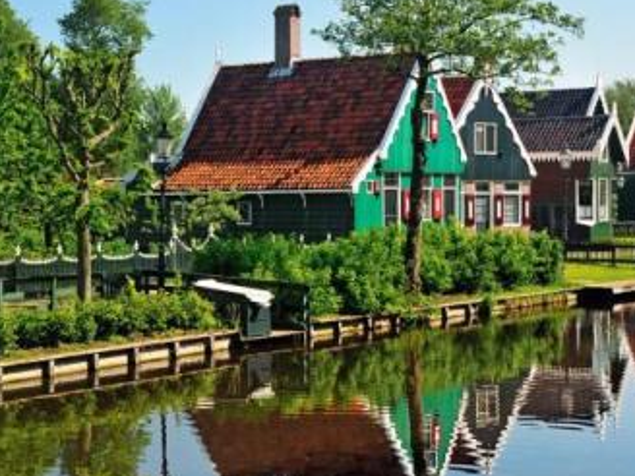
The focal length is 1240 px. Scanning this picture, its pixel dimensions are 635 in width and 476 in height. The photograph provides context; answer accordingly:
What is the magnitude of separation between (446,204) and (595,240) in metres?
15.0

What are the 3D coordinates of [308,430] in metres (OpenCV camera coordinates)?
(-0.15, 3.24, 21.11)

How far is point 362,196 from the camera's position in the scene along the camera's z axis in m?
44.2

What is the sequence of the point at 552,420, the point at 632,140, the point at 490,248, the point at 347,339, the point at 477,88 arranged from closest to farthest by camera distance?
the point at 552,420 < the point at 347,339 < the point at 490,248 < the point at 477,88 < the point at 632,140

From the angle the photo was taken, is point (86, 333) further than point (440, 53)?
No

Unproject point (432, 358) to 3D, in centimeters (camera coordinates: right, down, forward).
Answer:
(275, 288, 2984)

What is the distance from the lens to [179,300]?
1157 inches

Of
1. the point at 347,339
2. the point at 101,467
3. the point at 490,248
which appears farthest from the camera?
the point at 490,248

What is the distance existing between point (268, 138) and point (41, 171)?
29.9 feet

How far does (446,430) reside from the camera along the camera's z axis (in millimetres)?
21353

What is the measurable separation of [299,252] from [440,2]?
873 cm

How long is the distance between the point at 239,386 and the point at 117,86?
8.06 m

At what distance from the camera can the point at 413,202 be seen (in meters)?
36.3

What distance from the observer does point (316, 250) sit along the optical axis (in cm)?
3415

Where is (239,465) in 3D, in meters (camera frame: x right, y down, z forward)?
(-1.17, 3.38, 18.70)

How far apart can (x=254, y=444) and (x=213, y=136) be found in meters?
30.8

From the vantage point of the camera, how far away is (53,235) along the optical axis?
1730 inches

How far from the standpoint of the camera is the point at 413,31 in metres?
36.1

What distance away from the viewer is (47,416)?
2182 centimetres

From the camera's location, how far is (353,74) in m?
48.1

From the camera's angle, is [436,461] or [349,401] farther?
[349,401]

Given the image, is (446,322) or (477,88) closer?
(446,322)

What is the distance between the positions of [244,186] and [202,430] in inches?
1010
